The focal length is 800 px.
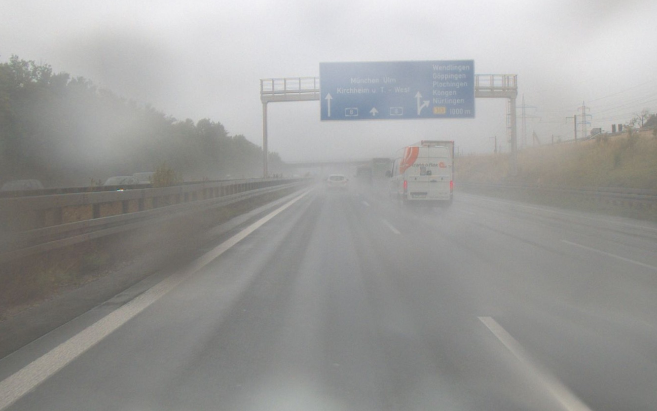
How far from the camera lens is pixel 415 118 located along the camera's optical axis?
218 ft

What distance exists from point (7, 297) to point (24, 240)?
1.15 m

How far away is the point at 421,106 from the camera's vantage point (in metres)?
66.4

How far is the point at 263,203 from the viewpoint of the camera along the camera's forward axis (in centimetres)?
6667

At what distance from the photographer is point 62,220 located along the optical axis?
484 inches

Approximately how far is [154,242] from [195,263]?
9.79 ft

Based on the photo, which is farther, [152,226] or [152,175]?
[152,175]

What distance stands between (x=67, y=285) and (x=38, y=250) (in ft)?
3.29

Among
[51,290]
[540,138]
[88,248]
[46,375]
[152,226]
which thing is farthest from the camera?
[540,138]

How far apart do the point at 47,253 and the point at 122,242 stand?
3513 millimetres

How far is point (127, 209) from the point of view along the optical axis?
16793 mm

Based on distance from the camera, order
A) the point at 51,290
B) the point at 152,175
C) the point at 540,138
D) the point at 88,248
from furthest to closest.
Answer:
the point at 540,138 → the point at 152,175 → the point at 88,248 → the point at 51,290

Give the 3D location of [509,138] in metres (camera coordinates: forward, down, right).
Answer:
(65.73, -5.27, 15.04)

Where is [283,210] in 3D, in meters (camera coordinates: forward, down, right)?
(66.81, 0.39, -3.76)

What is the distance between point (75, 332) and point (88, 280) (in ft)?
13.0

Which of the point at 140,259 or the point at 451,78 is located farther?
the point at 451,78

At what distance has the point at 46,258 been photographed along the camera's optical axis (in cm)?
1050

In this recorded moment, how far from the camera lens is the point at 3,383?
5.83 metres

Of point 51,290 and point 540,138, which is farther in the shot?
point 540,138

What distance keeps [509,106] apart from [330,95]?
49.0 ft

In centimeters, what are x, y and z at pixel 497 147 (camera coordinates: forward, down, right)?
(6616, -466, 1416)

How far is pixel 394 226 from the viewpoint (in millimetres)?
66731

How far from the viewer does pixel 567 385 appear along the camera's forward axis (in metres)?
5.82
